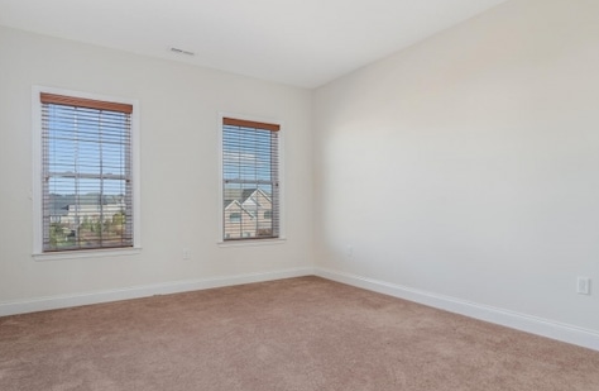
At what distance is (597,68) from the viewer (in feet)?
8.06

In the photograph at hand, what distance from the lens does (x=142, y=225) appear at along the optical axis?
4390 mm

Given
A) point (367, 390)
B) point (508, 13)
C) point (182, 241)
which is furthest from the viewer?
point (182, 241)

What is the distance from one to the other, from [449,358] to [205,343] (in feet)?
5.81

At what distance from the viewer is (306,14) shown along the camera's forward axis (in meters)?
3.41

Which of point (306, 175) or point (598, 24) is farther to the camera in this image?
point (306, 175)

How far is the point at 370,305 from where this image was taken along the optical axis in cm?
380

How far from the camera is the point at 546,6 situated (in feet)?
9.03

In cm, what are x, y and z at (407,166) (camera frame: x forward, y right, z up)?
(399, 118, 31)

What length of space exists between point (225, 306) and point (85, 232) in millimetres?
1679

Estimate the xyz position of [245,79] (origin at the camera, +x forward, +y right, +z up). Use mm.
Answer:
(5081, -681, 1525)

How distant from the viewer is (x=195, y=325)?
3339 millimetres

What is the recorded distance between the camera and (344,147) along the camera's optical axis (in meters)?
4.95

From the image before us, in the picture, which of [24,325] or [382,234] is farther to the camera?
[382,234]

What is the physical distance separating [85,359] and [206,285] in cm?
209

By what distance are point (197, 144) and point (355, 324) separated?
2.86 metres

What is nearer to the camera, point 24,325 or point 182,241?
point 24,325

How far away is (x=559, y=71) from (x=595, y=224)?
1161 mm

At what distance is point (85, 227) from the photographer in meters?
4.18

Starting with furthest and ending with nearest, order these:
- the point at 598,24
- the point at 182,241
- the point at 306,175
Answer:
the point at 306,175, the point at 182,241, the point at 598,24

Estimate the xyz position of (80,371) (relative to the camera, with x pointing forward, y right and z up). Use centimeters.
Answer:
(249, -136, -110)

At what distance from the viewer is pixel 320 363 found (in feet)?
8.02

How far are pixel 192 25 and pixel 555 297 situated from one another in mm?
3903
